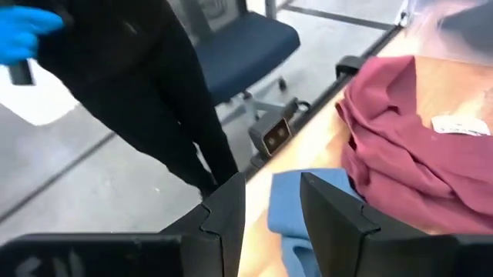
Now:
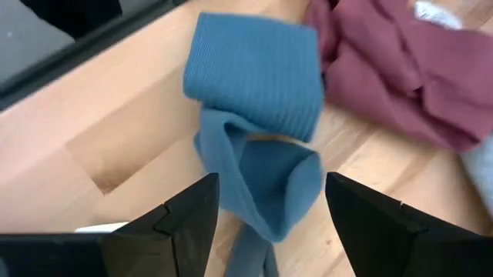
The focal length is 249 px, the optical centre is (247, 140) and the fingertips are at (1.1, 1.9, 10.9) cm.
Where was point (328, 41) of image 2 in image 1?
[360, 173]
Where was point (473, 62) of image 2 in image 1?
out of view
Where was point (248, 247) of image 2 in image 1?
out of view
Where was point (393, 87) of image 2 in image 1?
[427, 194]
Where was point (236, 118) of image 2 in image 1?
[302, 242]
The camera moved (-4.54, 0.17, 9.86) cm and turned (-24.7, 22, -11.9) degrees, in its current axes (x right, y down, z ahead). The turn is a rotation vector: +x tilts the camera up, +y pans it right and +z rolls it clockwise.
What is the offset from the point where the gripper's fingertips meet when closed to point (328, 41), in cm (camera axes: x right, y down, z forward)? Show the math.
Match in image 1: (360, 173)
Lens distortion: small
Without the rotation = (360, 173) rotated by (24.7, -22, 11.9) degrees = (261, 76)
Shift in x = 261 - 328 = -67 px
Pixels from centre = 261 - 247 = 14 px
Depth = (focal length * move right - pixels from centre * move ahead) / shift = (249 * (-4.54) - 14 * 9.86) / (-67) = (-1130.46 - 138.04) / (-67) = -1268.5 / (-67) = 18.9 cm
Right of the camera = (x - centre x) * depth / focal length = (328 - 247) * 18.9 / 249 = 6.1 cm
Down from the camera = (y - centre y) * depth / focal length = (41 - 140) * 18.9 / 249 = -7.5 cm
Offset = (right, down, depth) - fingertips = (6.1, -7.5, 18.9) - (1.1, 1.9, 10.9) = (5.0, -9.4, 8.0) cm
Between the fingers? no
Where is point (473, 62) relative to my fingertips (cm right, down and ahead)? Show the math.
Match in image 1: out of view, so can't triangulate
Estimated depth ≈ 18.9 cm
Right of the camera ≈ 17.4 cm
Down from the camera ≈ -6.0 cm
Offset = (right, down, depth) - fingertips = (17.4, -6.0, 18.9) - (1.1, 1.9, 10.9) = (16.3, -7.9, 8.0) cm
Between the fingers? no
